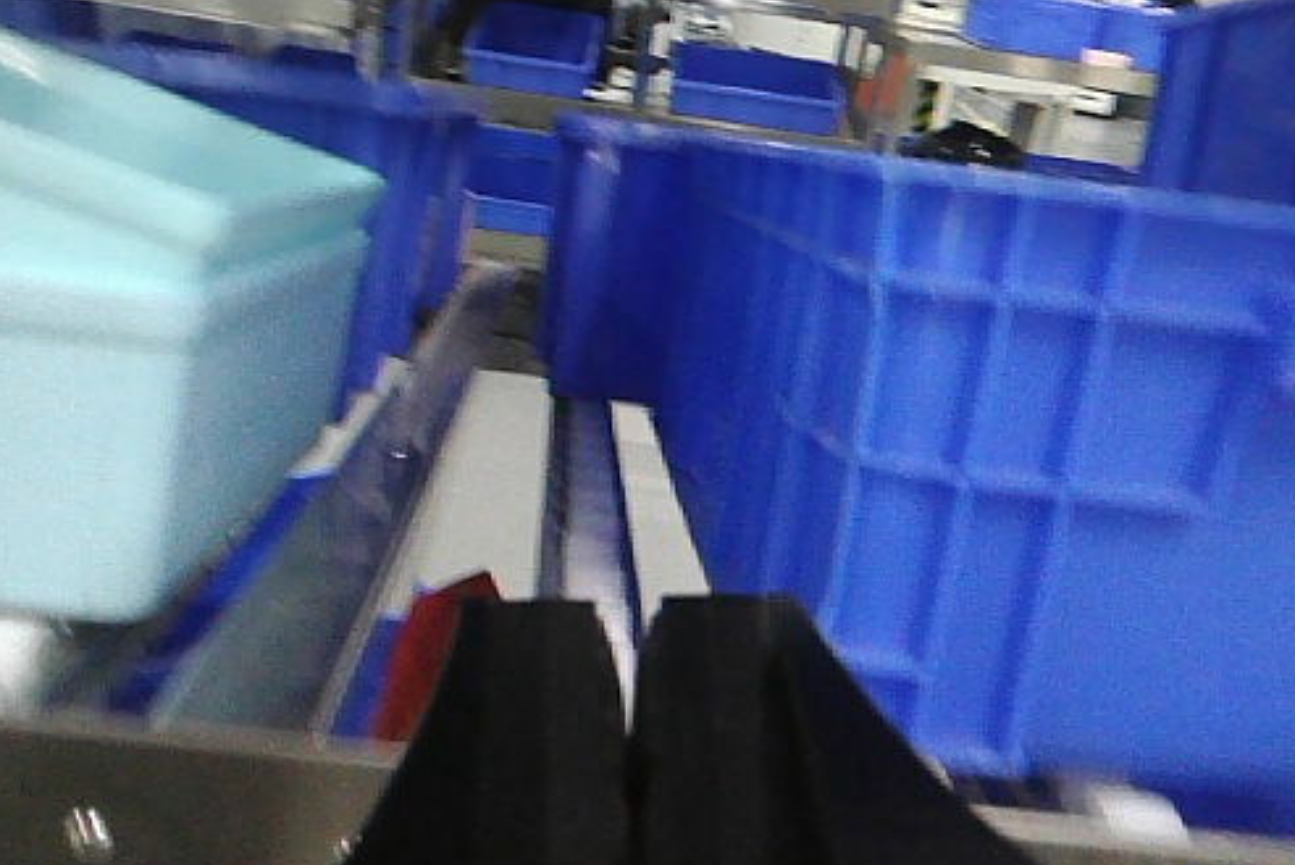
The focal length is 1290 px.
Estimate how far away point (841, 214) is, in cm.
35.7
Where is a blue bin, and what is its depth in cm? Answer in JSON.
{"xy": [1041, 456], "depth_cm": 33.5}
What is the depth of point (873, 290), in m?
0.326
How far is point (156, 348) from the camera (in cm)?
35.0
